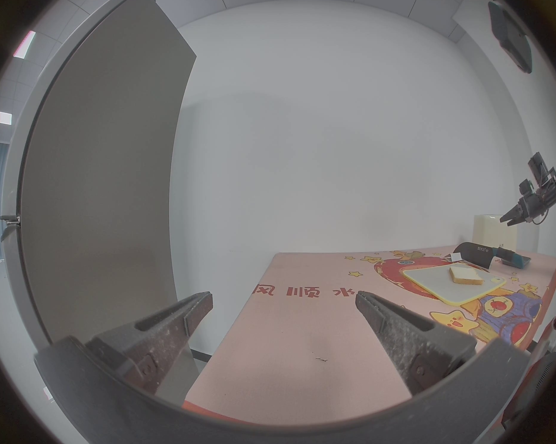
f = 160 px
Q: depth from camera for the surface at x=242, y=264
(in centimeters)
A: ~59.2 centimeters
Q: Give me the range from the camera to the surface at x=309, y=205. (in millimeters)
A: ~565 millimeters
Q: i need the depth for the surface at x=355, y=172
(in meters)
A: ~0.542 meters
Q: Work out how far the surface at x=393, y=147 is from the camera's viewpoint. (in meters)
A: ~0.514 meters
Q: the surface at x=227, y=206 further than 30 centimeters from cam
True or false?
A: true
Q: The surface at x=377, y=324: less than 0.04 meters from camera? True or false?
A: false
